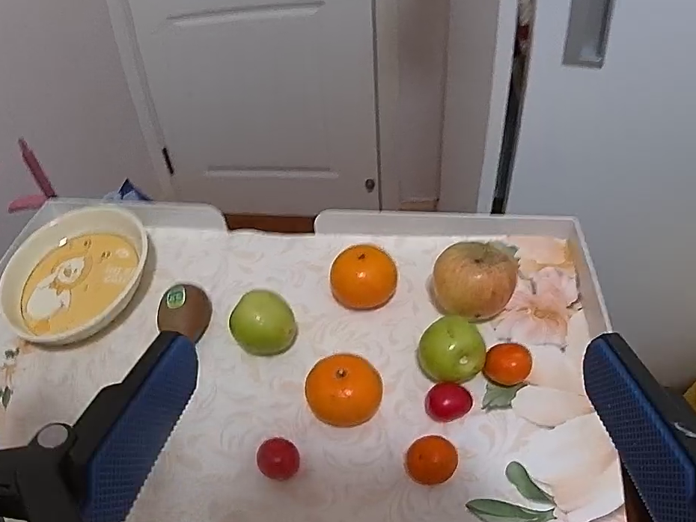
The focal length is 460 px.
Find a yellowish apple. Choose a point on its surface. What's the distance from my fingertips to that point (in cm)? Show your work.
Where the fingertips would meet: pixel (392, 332), depth ≈ 12.9 cm
Yellowish apple: pixel (474, 279), depth ≈ 35.9 cm
Forward = object depth − fingertip depth = 35.9 − 12.9 = 23.0 cm
Right of the fingertips ≈ 6.8 cm
Down from the fingertips ≈ 2.2 cm
Total distance = √(forward² + right² + down²) = √(23.0² + 6.8² + 2.2²) = 24.1 cm
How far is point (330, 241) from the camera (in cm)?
47.0
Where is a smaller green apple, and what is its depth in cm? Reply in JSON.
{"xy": [452, 348], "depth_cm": 32.5}
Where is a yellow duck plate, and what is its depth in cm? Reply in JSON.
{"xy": [76, 274], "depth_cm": 42.6}
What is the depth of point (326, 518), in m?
0.260
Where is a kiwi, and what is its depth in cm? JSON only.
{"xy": [185, 309], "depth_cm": 36.3}
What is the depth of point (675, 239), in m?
0.554
